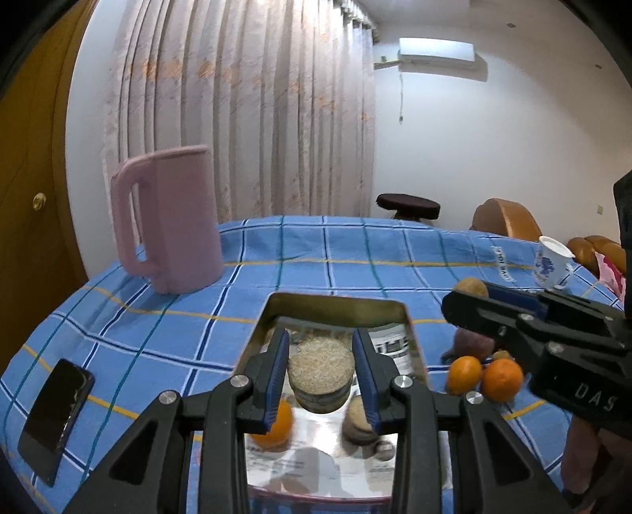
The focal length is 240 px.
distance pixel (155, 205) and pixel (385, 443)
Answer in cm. The actual distance between pixel (155, 205) and pixel (385, 443) is close to 37.2 cm.
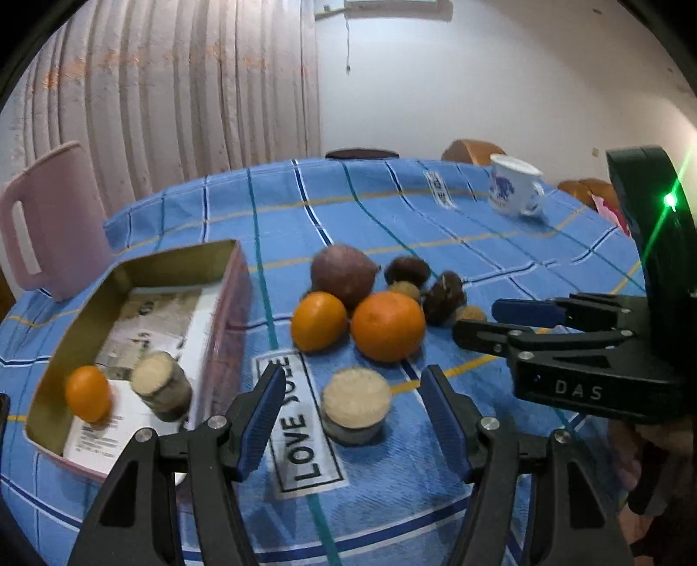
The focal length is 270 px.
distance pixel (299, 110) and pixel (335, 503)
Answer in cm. The actual distance between pixel (299, 110) and pixel (335, 503) is close to 243.0 cm.
